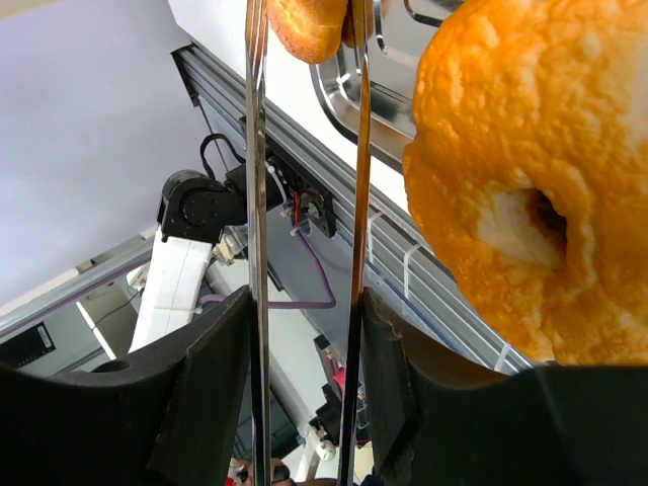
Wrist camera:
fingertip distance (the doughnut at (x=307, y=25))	14.9 centimeters
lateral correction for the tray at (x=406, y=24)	right: 4.4 centimeters
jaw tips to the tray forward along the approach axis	11.7 centimeters
